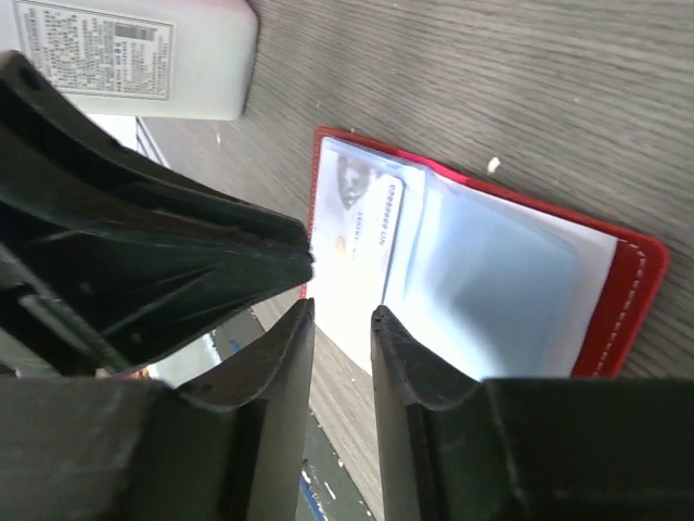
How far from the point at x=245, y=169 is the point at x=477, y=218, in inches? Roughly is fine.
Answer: 9 inches.
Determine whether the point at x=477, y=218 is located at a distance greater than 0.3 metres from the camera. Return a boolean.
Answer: False
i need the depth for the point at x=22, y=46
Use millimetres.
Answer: 211 millimetres.
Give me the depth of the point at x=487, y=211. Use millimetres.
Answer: 130 millimetres.
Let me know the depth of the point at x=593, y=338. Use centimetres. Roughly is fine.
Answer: 11 centimetres.
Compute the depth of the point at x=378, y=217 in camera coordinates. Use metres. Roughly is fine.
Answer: 0.17 metres.
